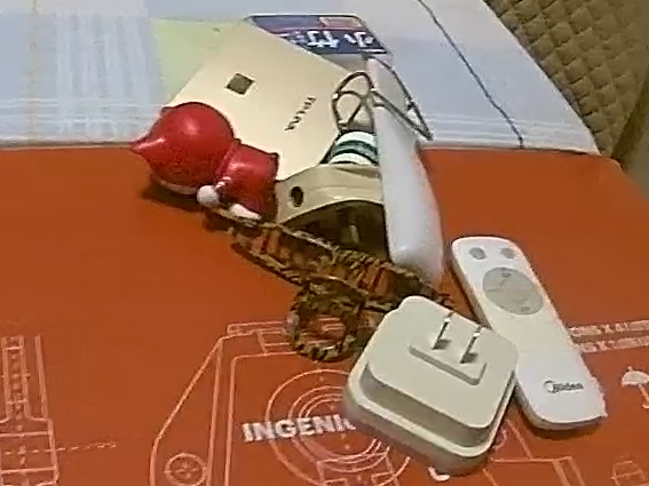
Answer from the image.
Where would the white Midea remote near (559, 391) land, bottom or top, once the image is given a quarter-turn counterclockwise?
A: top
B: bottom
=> A: top
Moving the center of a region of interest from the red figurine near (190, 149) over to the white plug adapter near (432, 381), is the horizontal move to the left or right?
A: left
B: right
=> B: right
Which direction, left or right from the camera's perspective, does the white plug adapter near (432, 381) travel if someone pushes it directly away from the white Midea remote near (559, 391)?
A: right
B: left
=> B: left
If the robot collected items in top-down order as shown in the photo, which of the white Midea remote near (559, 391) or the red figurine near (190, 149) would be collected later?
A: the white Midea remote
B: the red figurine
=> A: the white Midea remote
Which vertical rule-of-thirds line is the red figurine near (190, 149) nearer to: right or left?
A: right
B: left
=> B: left
